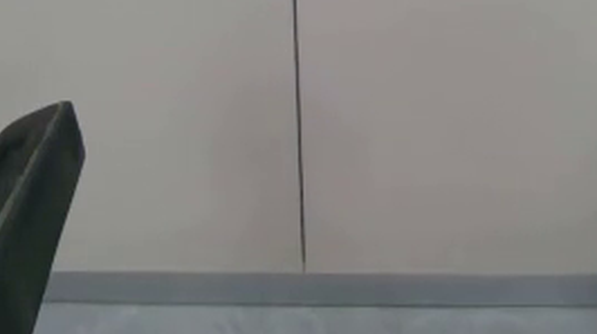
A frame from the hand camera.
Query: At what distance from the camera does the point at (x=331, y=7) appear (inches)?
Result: 28.0
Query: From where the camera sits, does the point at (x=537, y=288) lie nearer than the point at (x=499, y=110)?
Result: nope
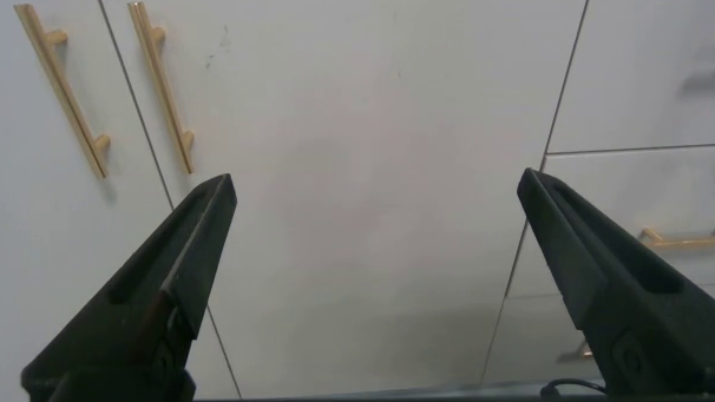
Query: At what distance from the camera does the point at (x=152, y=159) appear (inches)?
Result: 14.4
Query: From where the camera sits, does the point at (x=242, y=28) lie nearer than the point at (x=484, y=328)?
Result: yep
